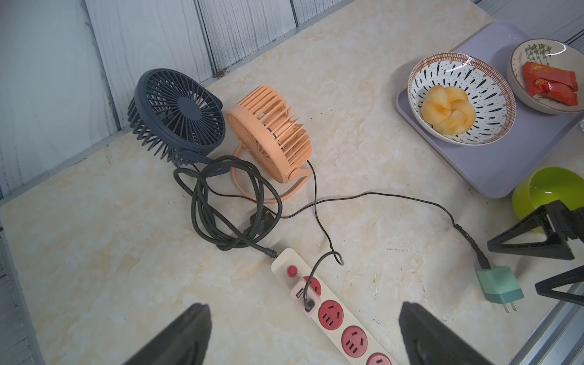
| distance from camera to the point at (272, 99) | 26.5 centimeters |
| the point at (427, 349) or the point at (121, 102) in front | the point at (427, 349) |
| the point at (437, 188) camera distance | 38.0 centimeters |
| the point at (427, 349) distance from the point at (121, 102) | 53.4 centimeters |
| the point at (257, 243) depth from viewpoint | 34.8 centimeters |
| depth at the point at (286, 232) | 35.5 centimeters |
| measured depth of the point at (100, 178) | 37.8 centimeters |
